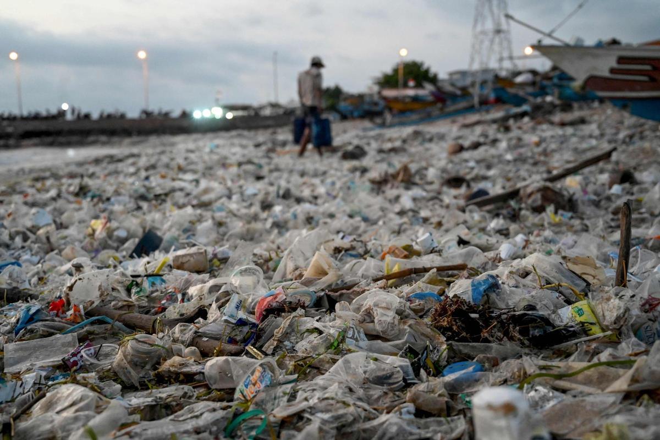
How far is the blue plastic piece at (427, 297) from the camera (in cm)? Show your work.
Edges: (408, 296), (442, 299)
True span ≈ 15.3 cm
Apparent span = √((442 - 408)² + (299 - 296)²) = 34 px
Focal length ≈ 490 px
Depth = focal length · true span / apparent span = 490 · 15.3 / 34 = 220.5 cm
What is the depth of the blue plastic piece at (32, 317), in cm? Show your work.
Edges: (14, 335), (47, 313)
True span ≈ 18.1 cm
Apparent span = √((47 - 14)² + (335 - 313)²) = 40 px
Depth = focal length · true span / apparent span = 490 · 18.1 / 40 = 221.7 cm
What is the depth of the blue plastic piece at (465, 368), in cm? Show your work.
Edges: (442, 372), (483, 366)
True span ≈ 14.1 cm
Apparent span = √((483 - 442)² + (372 - 366)²) = 41 px
Depth = focal length · true span / apparent span = 490 · 14.1 / 41 = 168.5 cm
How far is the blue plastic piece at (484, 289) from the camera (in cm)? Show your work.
Edges: (478, 276), (478, 304)
True span ≈ 11.5 cm
Apparent span = 304 - 276 = 28 px
Depth = focal length · true span / apparent span = 490 · 11.5 / 28 = 201.2 cm
